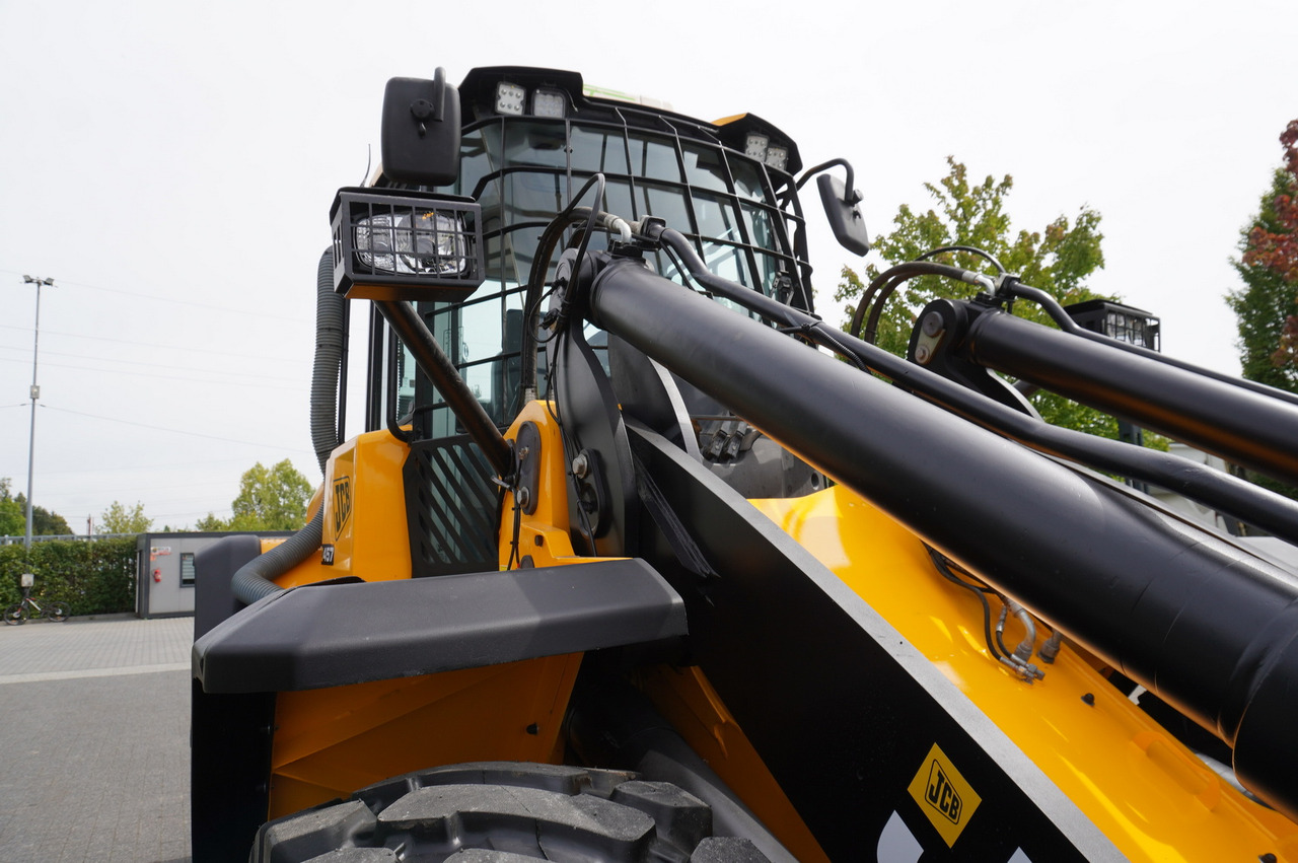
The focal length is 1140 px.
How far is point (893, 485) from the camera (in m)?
2.54
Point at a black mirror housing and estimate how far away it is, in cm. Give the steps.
Pixel: (421, 131)
Edge pixels: (420, 78), (422, 185)
Apparent size = √((422 − 420)² + (185 − 78)²) = 107 px
True size ≈ 33.0 cm
Depth = focal length × true size ÷ apparent size = 1140 × 33.0 ÷ 107 = 351.6 cm
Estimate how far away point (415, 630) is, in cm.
293.7
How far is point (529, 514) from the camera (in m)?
4.01
